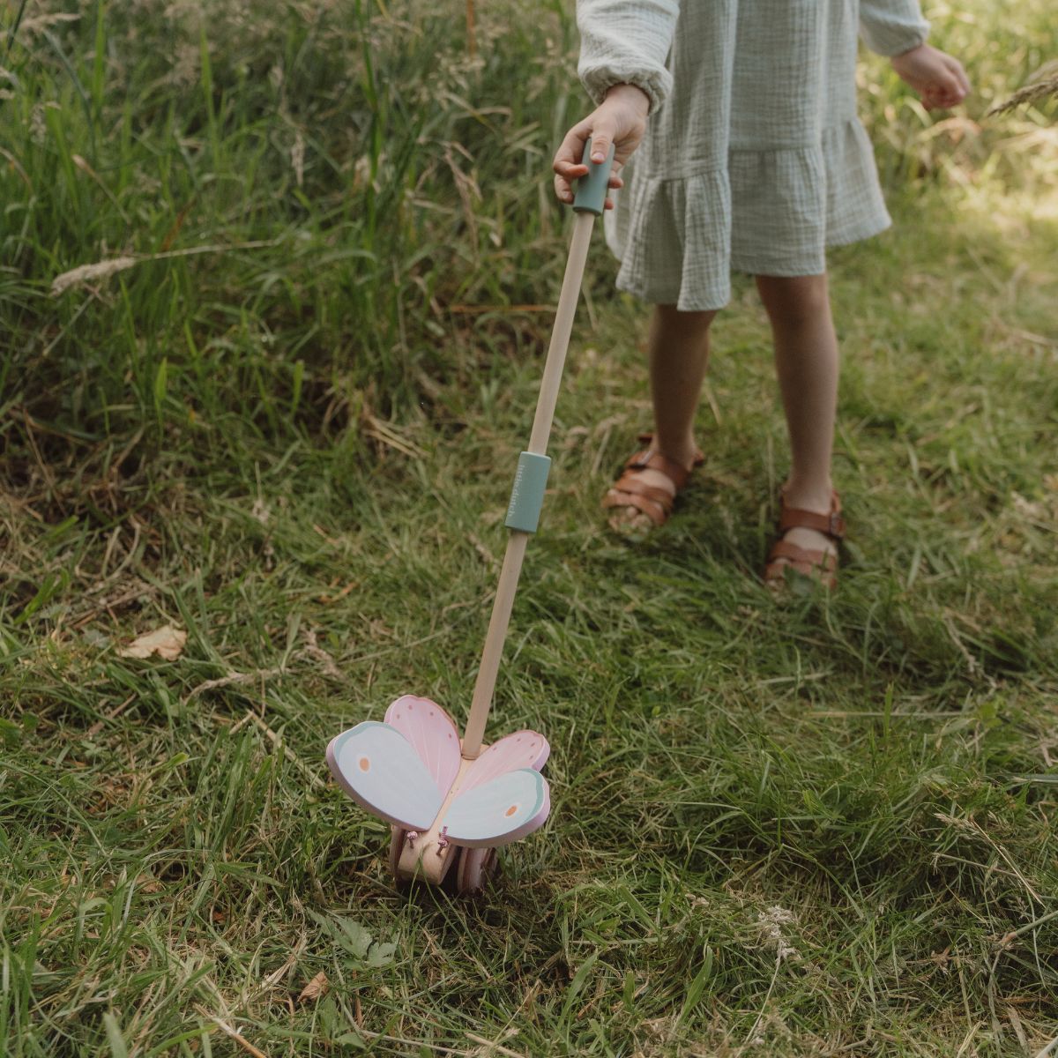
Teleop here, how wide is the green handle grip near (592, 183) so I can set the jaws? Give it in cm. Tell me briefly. My estimate is 2cm.
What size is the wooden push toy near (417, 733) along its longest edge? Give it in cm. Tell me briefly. Looks like 56cm.
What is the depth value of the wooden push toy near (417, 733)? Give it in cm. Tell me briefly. The wooden push toy near (417, 733) sits about 131cm away.
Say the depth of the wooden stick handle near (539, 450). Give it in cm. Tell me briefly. It's roughly 127cm from the lens.
